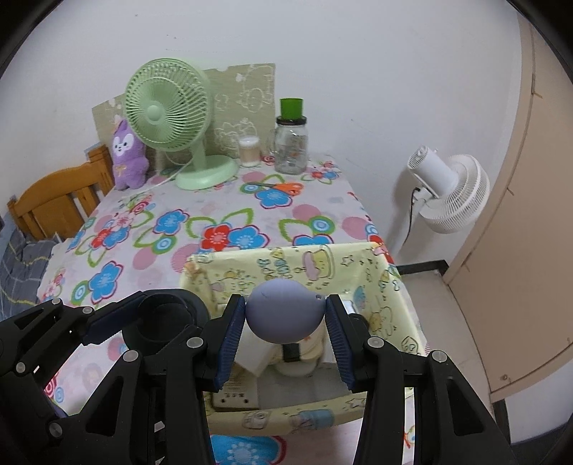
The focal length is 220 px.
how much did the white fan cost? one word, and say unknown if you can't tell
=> unknown
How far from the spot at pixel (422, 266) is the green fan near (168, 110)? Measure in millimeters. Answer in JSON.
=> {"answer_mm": 1386}
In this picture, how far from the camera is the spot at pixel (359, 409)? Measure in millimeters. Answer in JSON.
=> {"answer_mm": 106}
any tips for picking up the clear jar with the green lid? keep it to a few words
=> grip the body gently, keep upright
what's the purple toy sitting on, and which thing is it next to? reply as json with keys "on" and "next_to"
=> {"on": "table with a flowery cover", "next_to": "green fan"}
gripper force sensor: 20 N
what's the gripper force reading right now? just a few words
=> 20 N
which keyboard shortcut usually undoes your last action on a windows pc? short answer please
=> ctrl+z
